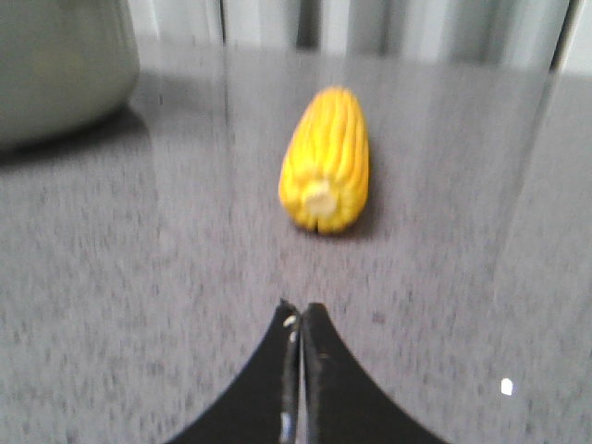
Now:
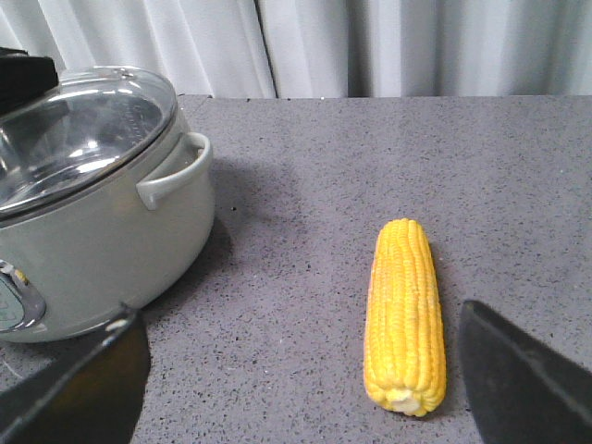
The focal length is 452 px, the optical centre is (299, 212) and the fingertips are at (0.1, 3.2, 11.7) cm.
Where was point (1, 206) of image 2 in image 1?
out of view
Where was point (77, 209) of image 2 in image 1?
out of view
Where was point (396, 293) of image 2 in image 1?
[324, 119]
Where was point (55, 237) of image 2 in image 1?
out of view
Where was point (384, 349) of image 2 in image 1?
[305, 151]
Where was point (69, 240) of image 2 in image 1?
out of view
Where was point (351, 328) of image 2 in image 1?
[272, 178]
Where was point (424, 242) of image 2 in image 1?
[357, 104]
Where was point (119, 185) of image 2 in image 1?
out of view
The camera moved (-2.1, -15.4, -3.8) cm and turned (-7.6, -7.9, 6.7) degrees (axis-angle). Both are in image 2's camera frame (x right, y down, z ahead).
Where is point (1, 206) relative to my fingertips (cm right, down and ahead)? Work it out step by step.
Same point in image 1: out of view, so can't triangulate
Estimated depth ≈ 28.9 cm
Right of the camera ≈ -18.9 cm
Down from the camera ≈ -0.4 cm
Offset = (right, down, depth) - fingertips = (-18.9, -0.4, 28.9) - (0.1, 3.2, 11.7) = (-19.0, -3.6, 17.2) cm
Between the fingers? no
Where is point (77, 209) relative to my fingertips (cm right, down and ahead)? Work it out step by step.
Same point in image 1: out of view, so can't triangulate
Estimated depth ≈ 30.1 cm
Right of the camera = (x - centre x) * depth / focal length = (77 - 299) * 30.1 / 452 = -14.8 cm
Down from the camera = (y - centre y) * depth / focal length = (209 - 212) * 30.1 / 452 = -0.2 cm
Offset = (right, down, depth) - fingertips = (-14.8, -0.2, 30.1) - (0.1, 3.2, 11.7) = (-14.9, -3.4, 18.4) cm
Between the fingers? no
